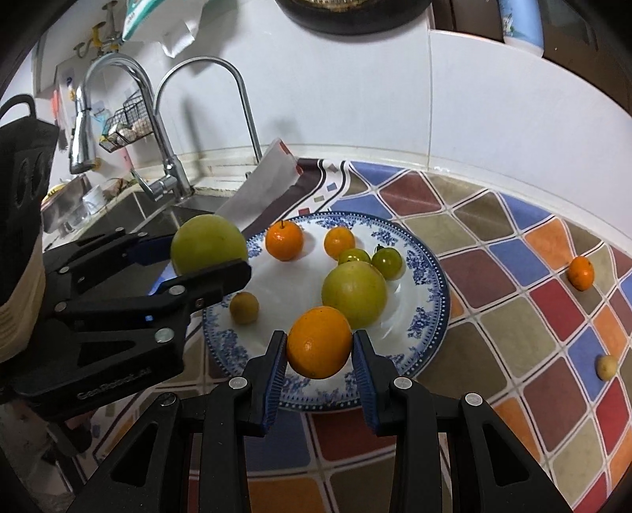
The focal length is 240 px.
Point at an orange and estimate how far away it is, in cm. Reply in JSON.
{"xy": [319, 339], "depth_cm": 10.7}
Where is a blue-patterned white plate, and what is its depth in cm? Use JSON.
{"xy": [409, 332], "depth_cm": 17.1}
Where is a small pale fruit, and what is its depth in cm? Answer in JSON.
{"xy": [244, 305], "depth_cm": 18.9}
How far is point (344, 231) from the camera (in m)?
0.234
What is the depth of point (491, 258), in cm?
22.2
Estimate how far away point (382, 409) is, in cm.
6.9
